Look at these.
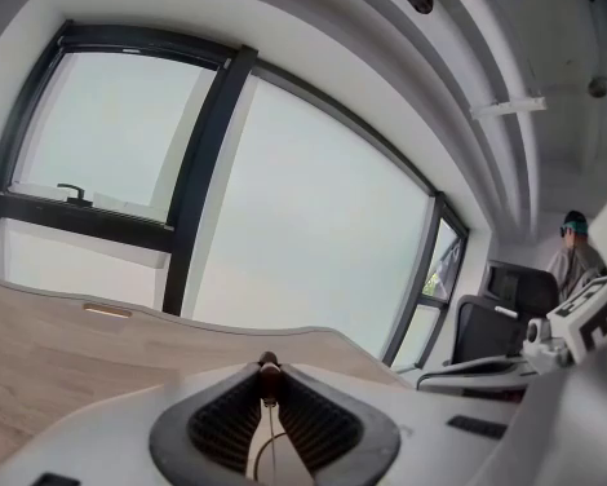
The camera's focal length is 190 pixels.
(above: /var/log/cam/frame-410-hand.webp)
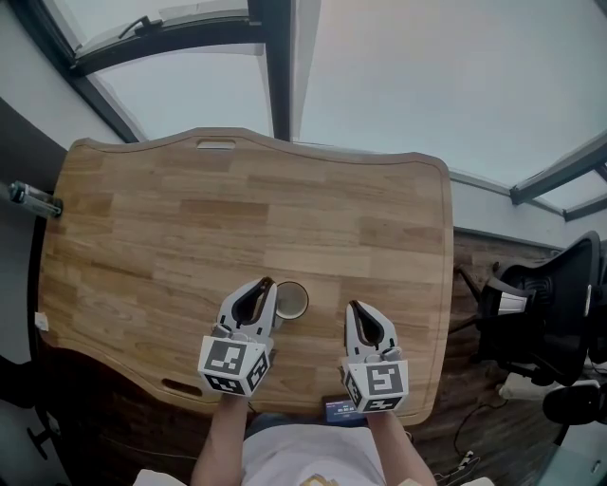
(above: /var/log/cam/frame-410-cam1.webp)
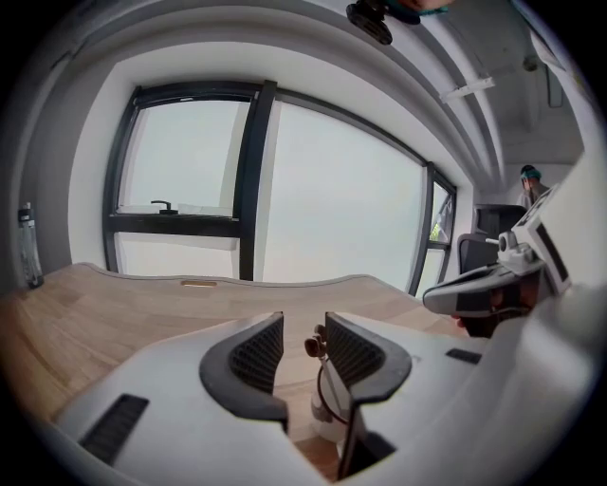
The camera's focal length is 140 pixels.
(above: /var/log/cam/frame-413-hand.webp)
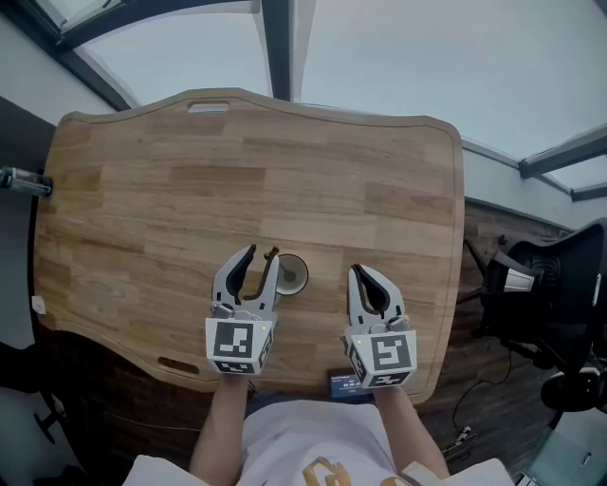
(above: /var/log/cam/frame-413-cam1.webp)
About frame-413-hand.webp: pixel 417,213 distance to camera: 126.1 cm
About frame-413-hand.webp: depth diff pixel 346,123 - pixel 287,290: 43.6 cm
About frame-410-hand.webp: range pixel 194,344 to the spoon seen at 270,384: 32.2 cm
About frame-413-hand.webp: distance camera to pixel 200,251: 70.5 cm
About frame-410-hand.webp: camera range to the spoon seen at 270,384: 8.5 cm
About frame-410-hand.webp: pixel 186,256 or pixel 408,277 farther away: pixel 408,277
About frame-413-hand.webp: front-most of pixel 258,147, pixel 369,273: pixel 258,147
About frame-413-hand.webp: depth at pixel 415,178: 118.5 cm
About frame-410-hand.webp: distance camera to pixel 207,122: 62.2 cm
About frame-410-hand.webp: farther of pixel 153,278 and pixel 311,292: pixel 311,292
